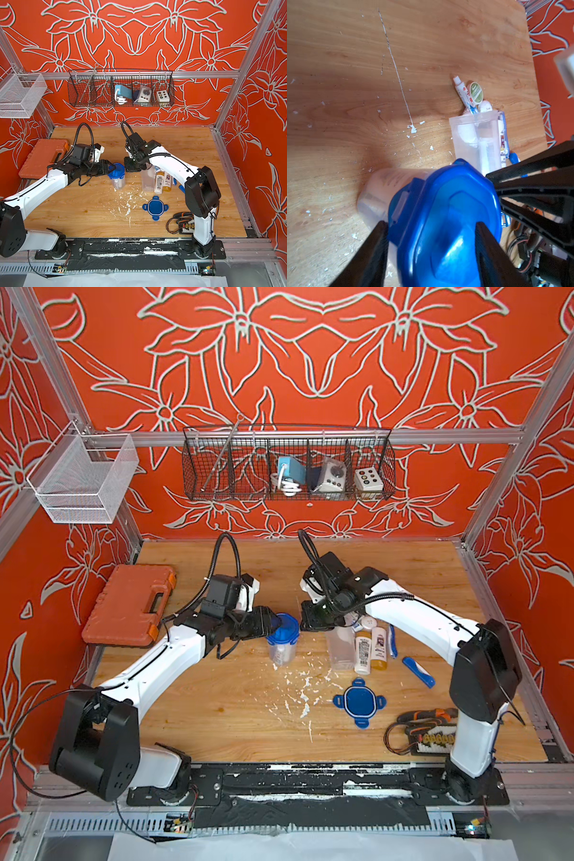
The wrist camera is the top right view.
You point straight at the tube at (462, 93) after moving 54 millimeters right and 20 millimeters up.
Depth-wise, along the approach, the tube at (462, 93) lies in front of the fingers by 253 millimeters.
